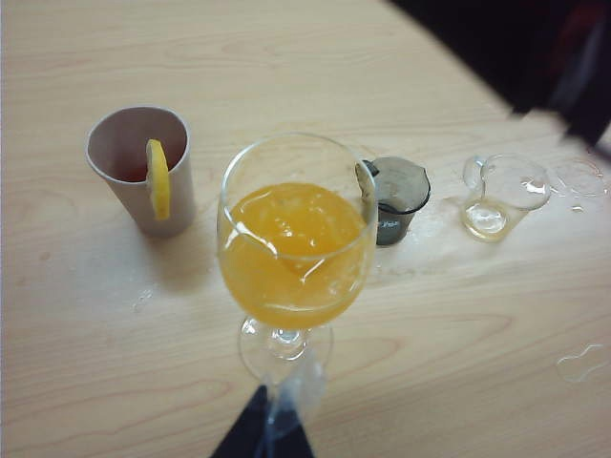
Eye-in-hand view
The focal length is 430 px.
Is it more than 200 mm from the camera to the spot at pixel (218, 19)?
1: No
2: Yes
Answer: 2
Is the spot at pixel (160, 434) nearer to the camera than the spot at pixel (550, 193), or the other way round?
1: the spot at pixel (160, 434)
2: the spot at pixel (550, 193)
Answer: 1
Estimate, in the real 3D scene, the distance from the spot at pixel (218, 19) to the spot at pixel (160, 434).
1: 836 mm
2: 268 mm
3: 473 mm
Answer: 3
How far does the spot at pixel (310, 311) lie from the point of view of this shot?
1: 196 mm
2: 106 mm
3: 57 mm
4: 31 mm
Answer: 1
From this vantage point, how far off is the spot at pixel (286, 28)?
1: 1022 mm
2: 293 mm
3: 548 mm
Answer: 3
